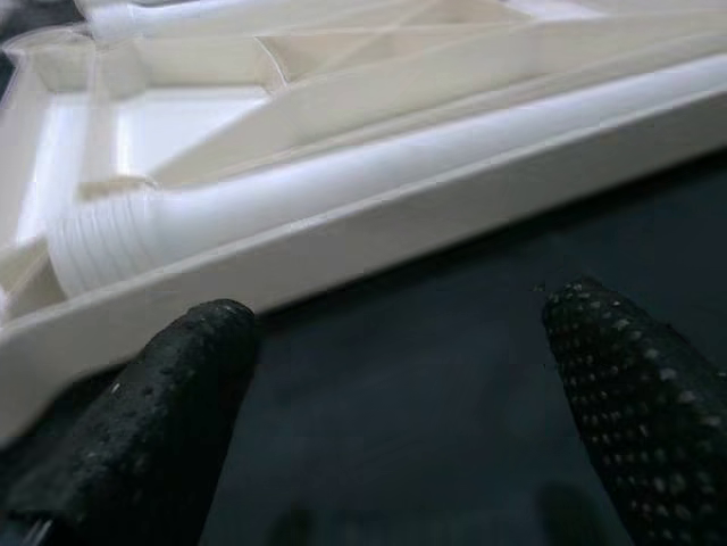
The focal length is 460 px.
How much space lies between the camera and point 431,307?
181 mm

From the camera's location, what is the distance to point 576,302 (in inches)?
3.44

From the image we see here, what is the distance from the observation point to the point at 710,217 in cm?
20.2

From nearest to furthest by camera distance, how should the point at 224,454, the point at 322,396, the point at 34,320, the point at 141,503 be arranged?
the point at 141,503, the point at 224,454, the point at 34,320, the point at 322,396

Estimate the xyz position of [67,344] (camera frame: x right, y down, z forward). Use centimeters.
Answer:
(-9.1, 2.1, 13.9)

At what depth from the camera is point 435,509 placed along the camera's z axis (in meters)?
0.13

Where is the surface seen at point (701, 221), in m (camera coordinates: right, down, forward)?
(0.146, -0.023, 0.201)

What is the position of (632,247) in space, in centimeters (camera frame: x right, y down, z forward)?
(11.0, -1.1, 19.3)

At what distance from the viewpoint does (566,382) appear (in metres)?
0.09

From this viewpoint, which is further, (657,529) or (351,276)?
(351,276)

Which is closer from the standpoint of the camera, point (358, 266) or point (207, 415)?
point (207, 415)

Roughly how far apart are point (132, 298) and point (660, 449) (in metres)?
0.14

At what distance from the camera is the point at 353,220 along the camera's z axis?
0.17m

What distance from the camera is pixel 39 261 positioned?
0.14 meters

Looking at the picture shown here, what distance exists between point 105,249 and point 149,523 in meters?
0.11

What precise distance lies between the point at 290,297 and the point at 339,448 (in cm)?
6.0

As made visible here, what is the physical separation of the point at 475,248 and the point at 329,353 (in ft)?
0.26

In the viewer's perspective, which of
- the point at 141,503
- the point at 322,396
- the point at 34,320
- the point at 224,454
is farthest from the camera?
the point at 322,396

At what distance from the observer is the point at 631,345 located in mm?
70

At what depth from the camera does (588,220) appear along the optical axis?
0.20 meters

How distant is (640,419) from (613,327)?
0.01 metres

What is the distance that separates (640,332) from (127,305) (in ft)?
0.44

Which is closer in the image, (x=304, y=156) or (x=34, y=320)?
(x=34, y=320)
